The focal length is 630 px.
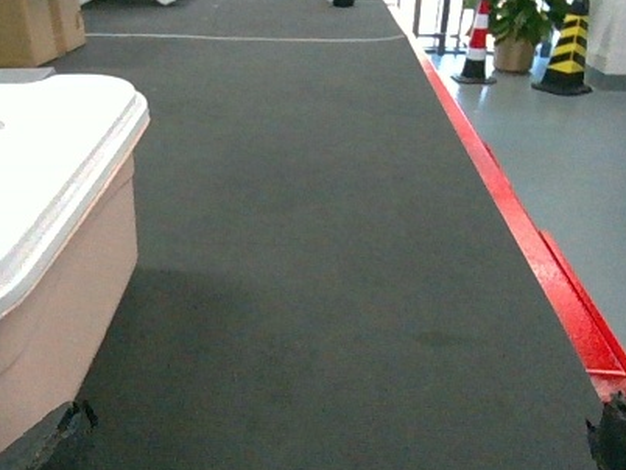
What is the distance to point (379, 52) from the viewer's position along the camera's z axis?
4.691ft

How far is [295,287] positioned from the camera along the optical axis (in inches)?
21.44

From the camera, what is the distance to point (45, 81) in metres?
0.481

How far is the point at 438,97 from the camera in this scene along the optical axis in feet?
3.622

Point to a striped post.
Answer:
(569,45)

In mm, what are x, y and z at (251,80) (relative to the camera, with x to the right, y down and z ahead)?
(-116, -287, 1180)

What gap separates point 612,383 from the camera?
1.452 feet

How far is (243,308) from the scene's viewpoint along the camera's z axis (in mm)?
510

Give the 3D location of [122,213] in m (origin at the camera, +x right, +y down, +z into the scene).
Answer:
(-0.146, -0.016, 0.473)

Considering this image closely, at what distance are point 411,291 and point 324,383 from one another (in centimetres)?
14.7

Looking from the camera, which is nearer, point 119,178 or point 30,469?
point 30,469

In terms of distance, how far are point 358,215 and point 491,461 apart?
0.351 metres

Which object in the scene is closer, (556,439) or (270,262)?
(556,439)

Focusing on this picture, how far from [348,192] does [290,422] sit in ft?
1.268

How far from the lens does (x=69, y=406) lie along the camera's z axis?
96 millimetres

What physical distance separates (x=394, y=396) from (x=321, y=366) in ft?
0.190

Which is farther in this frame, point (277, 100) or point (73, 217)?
point (277, 100)

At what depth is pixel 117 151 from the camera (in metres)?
0.408
